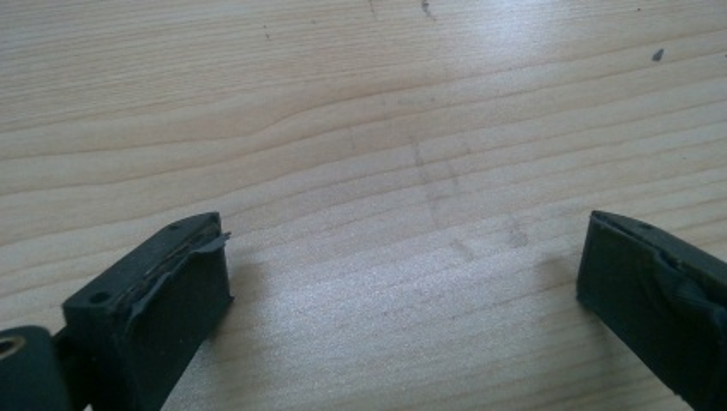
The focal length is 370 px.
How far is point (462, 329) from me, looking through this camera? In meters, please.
Estimated at 0.096 m.
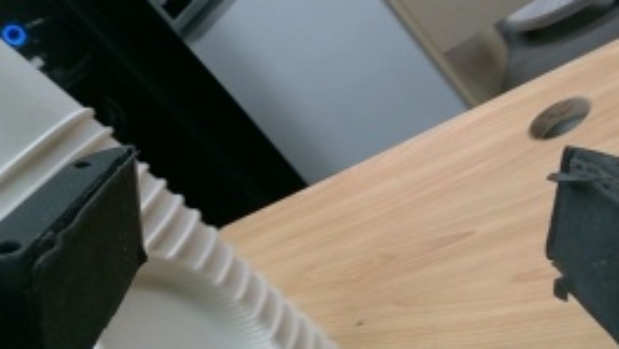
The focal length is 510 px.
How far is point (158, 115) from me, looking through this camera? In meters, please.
Estimated at 1.655 m.
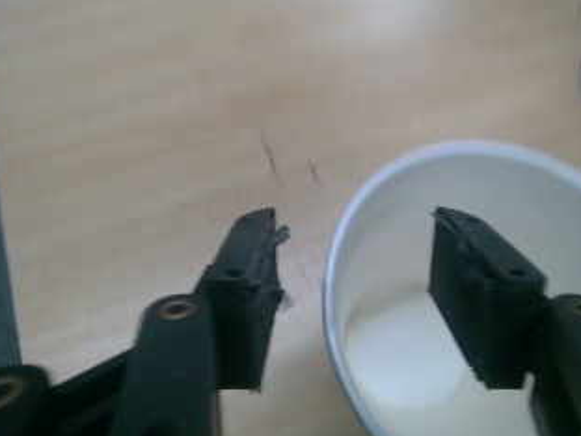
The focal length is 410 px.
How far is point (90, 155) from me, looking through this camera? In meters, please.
Estimated at 0.243 m.
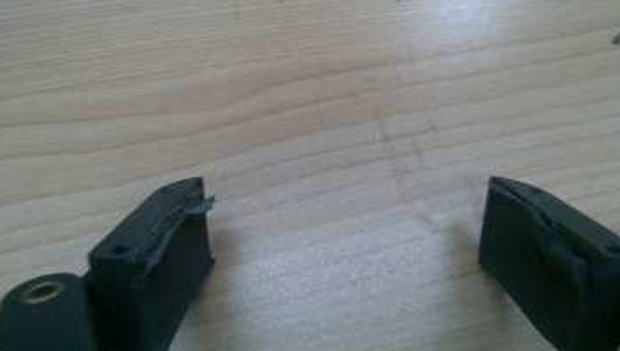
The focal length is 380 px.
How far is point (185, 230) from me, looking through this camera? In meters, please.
Estimated at 0.076 m.
